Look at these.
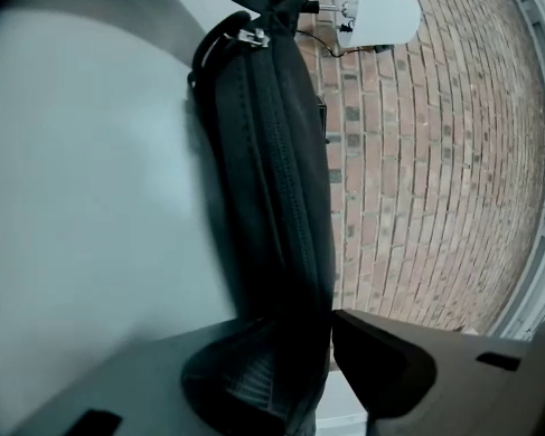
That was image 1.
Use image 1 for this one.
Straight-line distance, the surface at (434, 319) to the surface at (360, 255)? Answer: 70.6 cm
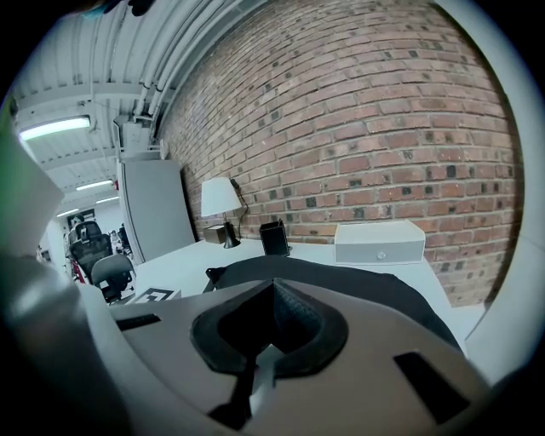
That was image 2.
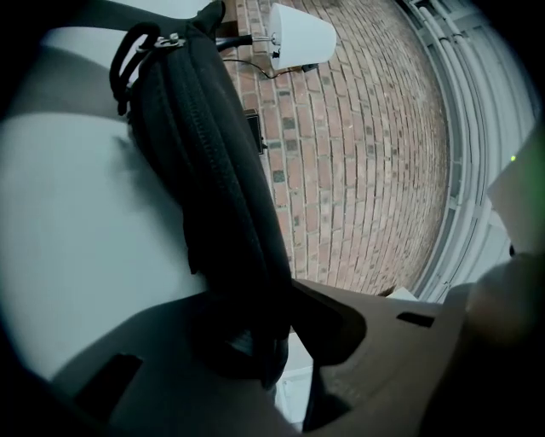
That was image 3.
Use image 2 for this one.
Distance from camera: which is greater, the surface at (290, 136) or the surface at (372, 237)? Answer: the surface at (290, 136)
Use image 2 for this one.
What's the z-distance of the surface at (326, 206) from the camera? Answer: 48.5 cm
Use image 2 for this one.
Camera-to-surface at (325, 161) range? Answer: 44.4 cm
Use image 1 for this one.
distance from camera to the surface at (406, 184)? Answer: 43.0 cm
